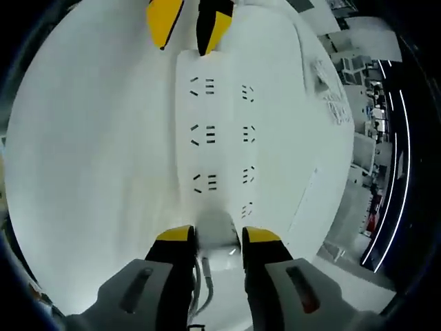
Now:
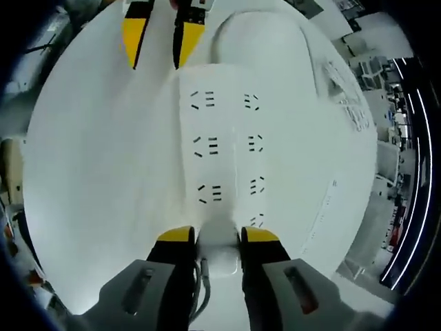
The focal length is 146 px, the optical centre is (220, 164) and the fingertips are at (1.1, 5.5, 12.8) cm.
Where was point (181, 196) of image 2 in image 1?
[175, 185]
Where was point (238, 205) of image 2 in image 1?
[231, 194]
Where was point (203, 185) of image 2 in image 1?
[199, 174]
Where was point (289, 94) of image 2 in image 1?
[280, 88]
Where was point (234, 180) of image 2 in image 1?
[228, 169]
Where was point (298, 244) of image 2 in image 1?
[284, 229]
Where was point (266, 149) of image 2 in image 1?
[257, 140]
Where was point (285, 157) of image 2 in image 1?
[273, 148]
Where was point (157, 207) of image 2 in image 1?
[150, 198]
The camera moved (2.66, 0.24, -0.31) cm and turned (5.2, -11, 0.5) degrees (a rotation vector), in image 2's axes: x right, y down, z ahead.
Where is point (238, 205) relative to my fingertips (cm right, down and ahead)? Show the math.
Match in image 1: (231, 194)
Lens distortion: small
Without the rotation = (231, 194) rotated by (-5.2, 11, -0.5) degrees = (261, 209)
Shift in x = 261 - 238 = 23 px
Pixels from centre = 261 - 220 = 41 px
Depth = (focal length * move right - pixels from centre * move ahead) / shift = (146 * 2.66 - 41 * (-0.31)) / 23 = (388.36 - (-12.71)) / 23 = 401.07 / 23 = 17.4 cm
Right of the camera ≈ 2.3 cm
Down from the camera ≈ 5.0 cm
Offset = (right, down, depth) - fingertips = (2.3, 5.0, 17.4) - (1.1, 5.5, 12.8) = (1.2, -0.5, 4.6) cm
Would closing now pinch that exact spot? no
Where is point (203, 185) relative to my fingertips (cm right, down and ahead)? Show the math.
Match in image 1: (199, 174)
Lens distortion: small
Without the rotation = (199, 174) rotated by (-5.2, 11, -0.5) degrees = (227, 187)
Shift in x = 227 - 203 = 24 px
Pixels from centre = 227 - 220 = 7 px
Depth = (focal length * move right - pixels from centre * move ahead) / shift = (146 * 2.66 - 7 * (-0.31)) / 24 = (388.36 - (-2.17)) / 24 = 390.53 / 24 = 16.3 cm
Right of the camera = (x - centre x) * depth / focal length = (203 - 220) * 16.3 / 146 = -1.9 cm
Down from the camera = (y - centre y) * depth / focal length = (185 - 164) * 16.3 / 146 = 2.3 cm
Offset = (right, down, depth) - fingertips = (-1.9, 2.3, 16.3) - (1.1, 5.5, 12.8) = (-3.0, -3.2, 3.5) cm
Would closing now pinch that exact spot? no
